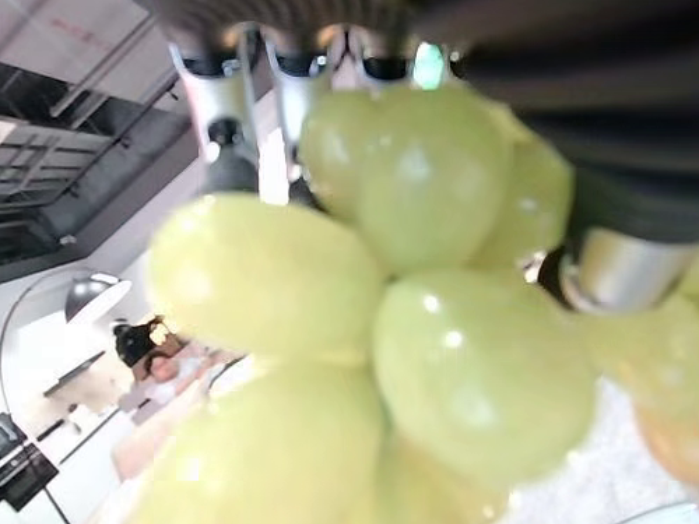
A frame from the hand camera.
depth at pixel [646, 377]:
0.09 m
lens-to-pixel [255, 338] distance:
0.08 m
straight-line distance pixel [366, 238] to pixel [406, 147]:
0.02 m
